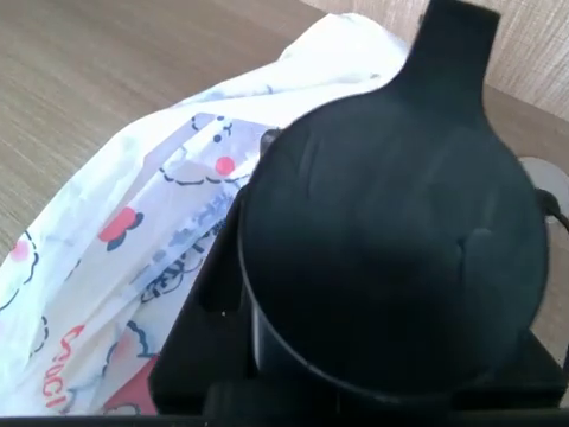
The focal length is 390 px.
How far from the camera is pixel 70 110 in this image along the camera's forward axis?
35.2 cm

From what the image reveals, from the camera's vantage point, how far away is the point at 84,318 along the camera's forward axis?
0.792 ft

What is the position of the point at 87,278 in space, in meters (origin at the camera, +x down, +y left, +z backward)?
(0.040, 0.120, -0.240)

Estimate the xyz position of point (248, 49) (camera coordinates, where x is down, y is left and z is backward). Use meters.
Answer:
(-0.156, 0.033, -0.370)

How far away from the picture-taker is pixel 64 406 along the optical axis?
23.0cm

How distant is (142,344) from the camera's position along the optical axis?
0.815 ft

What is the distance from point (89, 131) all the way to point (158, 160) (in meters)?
0.123

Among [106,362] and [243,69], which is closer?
[106,362]

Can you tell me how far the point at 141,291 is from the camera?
0.833 ft

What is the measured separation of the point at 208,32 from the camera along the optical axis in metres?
0.383

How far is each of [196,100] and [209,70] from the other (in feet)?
0.399

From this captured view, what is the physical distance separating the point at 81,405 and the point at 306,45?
0.260m

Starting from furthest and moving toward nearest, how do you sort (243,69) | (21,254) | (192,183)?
(243,69)
(192,183)
(21,254)

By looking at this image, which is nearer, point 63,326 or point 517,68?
point 63,326

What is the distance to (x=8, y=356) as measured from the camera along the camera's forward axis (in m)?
0.200

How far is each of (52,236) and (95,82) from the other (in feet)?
0.639

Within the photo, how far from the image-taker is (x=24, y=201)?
314 mm

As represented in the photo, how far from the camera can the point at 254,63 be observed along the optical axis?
36.1cm

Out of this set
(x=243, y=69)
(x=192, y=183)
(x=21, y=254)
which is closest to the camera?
(x=21, y=254)

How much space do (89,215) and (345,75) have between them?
0.593 feet

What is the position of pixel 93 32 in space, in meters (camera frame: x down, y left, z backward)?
(-0.184, 0.194, -0.396)

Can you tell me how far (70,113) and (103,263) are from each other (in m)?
0.179

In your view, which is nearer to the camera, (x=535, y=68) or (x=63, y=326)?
(x=63, y=326)
